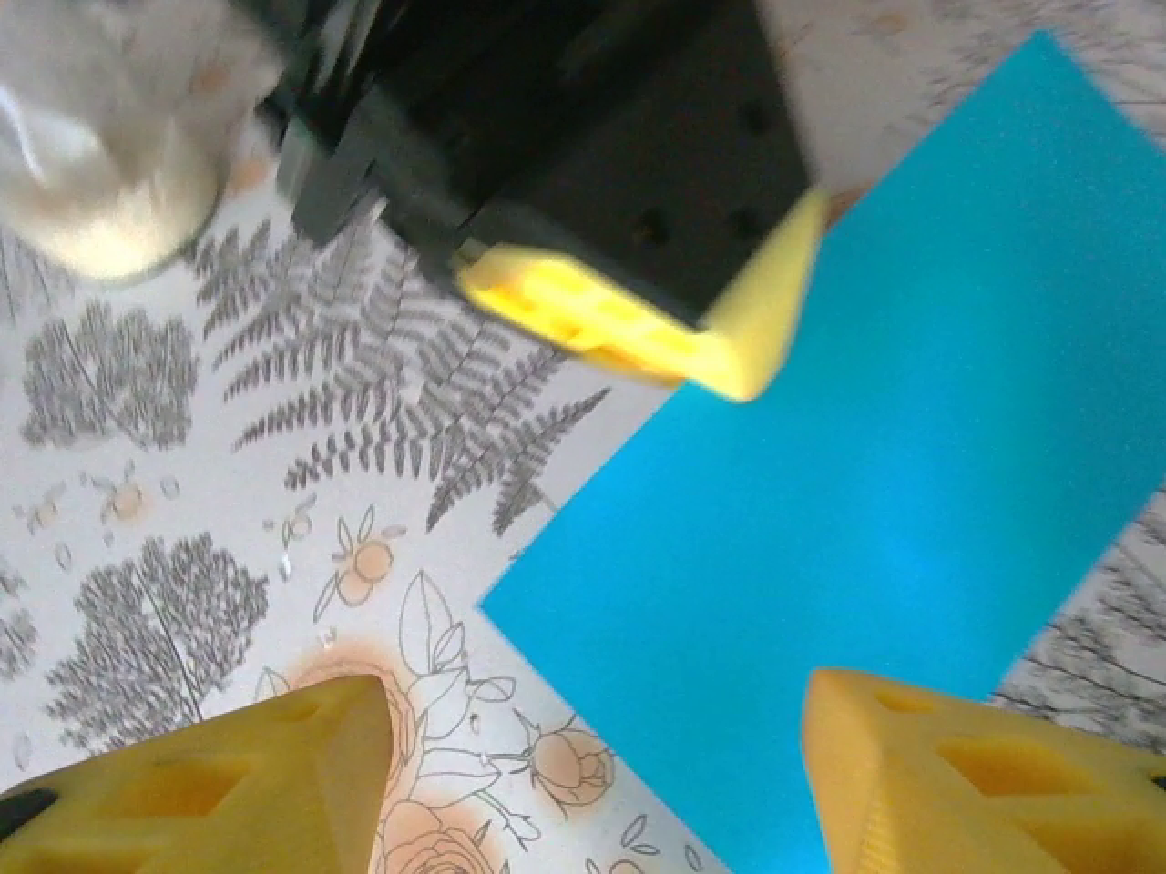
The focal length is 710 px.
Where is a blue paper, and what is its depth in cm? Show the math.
Position in the image: (953, 445)
Edge pixels: (790, 355), (1054, 610)
Apparent size = sqrt((1054 - 790)**2 + (610 - 355)**2) = 367 px
Physical size ~ 8.2 cm
Distance = focal length * physical size / apparent size = 710 * 8.2 / 367 = 15.9 cm
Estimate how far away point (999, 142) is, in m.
0.168
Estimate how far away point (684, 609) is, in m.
0.134
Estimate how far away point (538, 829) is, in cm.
15.8
